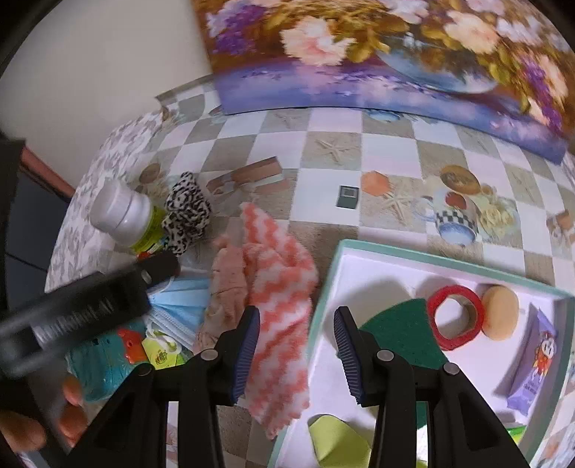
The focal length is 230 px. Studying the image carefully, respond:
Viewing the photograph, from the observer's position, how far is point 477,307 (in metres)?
0.132

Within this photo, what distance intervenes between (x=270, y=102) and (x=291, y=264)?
243 mm

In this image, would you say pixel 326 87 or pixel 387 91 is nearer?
pixel 387 91

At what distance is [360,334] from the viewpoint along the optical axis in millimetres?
88

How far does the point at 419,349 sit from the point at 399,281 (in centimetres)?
6.3

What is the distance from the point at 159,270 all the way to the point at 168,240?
0.364 ft

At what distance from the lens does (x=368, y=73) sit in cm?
22.1

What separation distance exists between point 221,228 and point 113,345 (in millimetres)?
165

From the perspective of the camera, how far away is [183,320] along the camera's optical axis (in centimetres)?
18.6

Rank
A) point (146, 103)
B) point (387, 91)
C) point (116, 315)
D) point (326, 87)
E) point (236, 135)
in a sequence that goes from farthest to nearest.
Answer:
point (146, 103) → point (236, 135) → point (326, 87) → point (387, 91) → point (116, 315)

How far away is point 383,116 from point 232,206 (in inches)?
8.75

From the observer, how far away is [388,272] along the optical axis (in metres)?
0.177

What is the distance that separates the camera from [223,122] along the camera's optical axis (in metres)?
0.317

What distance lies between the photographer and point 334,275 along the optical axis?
0.167 meters

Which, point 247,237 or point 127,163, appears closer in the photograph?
point 247,237

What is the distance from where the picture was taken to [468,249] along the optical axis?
0.548ft

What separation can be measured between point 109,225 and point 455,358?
0.323 m

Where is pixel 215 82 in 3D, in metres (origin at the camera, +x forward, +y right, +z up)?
(0.276, -0.109, 0.228)

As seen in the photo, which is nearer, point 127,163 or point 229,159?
point 229,159

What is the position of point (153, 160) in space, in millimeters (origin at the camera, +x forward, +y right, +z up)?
(330, -230, 130)

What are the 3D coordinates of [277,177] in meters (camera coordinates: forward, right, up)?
(0.245, -0.011, 0.061)

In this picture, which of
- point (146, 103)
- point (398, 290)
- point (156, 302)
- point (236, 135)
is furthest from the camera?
point (146, 103)

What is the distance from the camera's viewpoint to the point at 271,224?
0.207 meters
